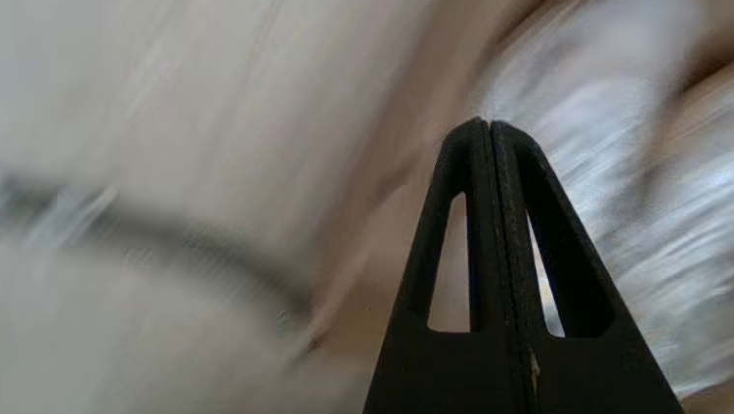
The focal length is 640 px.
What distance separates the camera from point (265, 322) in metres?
0.564

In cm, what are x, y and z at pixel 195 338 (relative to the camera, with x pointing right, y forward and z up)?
(-14.8, 58.1, -11.3)

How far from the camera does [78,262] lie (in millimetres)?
529

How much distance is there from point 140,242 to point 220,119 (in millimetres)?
129

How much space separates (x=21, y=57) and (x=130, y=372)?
0.303 m

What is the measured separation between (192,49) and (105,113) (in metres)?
0.079

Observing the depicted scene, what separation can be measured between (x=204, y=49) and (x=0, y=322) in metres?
0.310

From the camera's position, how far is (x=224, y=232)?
20.39 inches

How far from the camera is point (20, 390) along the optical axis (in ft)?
2.014

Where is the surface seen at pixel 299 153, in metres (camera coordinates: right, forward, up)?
(-0.049, 0.478, 0.041)

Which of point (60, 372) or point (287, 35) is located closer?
point (287, 35)

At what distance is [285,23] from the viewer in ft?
1.378

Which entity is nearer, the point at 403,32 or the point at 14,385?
the point at 403,32

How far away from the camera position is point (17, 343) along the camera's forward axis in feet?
1.898

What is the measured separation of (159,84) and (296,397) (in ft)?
1.058

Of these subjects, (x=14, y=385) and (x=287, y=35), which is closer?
(x=287, y=35)

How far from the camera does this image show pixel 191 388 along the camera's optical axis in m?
0.615

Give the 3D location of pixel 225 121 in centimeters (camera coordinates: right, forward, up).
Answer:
(-10.0, 46.3, 6.1)

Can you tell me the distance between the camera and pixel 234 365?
1.961 ft

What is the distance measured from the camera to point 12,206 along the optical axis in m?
0.495

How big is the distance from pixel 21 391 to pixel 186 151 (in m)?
0.306
